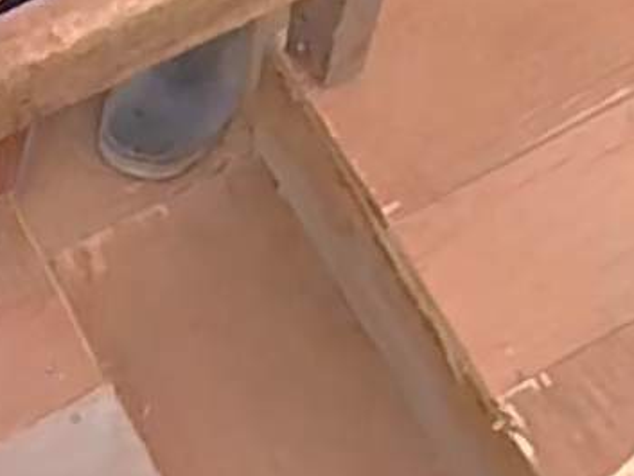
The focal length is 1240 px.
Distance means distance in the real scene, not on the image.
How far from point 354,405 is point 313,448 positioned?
0.149 feet

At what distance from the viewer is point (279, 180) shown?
1010 mm

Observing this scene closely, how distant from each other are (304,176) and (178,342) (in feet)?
0.55

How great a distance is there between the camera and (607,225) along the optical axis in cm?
81.3

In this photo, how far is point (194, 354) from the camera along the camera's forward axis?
0.99m

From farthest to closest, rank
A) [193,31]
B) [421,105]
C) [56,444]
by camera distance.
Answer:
[421,105], [56,444], [193,31]

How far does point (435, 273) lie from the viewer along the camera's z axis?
79.7 centimetres

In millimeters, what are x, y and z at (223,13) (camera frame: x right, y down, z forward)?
(-43, -103, 563)

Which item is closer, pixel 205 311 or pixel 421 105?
pixel 421 105

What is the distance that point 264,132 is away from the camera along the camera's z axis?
1011 millimetres

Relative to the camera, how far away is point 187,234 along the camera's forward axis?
3.315 ft

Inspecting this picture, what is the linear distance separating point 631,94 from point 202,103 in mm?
348

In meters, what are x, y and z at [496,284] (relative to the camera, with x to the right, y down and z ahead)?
(0.111, 0.029, 0.797)

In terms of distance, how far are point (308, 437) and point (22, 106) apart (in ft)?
1.61

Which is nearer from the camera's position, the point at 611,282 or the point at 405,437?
the point at 611,282

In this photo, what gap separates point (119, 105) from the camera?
3.261 feet

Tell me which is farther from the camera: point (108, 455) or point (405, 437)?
point (405, 437)

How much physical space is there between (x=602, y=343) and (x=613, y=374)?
0.02 m

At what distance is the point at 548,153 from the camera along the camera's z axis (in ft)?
2.72

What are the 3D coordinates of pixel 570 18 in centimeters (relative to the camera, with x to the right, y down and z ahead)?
(17.3, -15.1, 87.0)

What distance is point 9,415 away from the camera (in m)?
0.74

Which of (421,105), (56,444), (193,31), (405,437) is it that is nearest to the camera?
(193,31)

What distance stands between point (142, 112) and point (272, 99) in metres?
0.11
